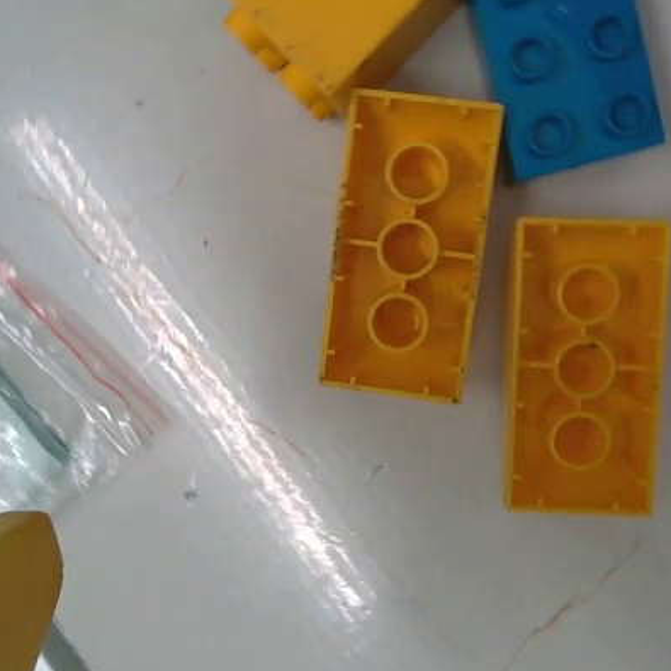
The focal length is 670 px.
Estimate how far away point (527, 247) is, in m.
0.14
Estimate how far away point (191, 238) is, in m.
0.17
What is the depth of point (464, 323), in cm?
14.3
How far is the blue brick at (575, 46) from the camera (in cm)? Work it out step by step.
Actual size ≈ 3.2 cm
Opposite edges: (489, 67), (641, 31)
Size in the image = √((641 − 489)² + (67 − 31)²) = 156 px
Depth = focal length × actual size ÷ size in the image = 670 × 3.2 ÷ 156 = 13.7 cm
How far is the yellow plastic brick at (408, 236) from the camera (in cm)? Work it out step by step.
Actual size ≈ 6.4 cm
Opposite edges: (388, 393), (427, 97)
Size in the image = √((427 − 388)² + (393 − 97)²) = 299 px
Depth = focal length × actual size ÷ size in the image = 670 × 6.4 ÷ 299 = 14.3 cm
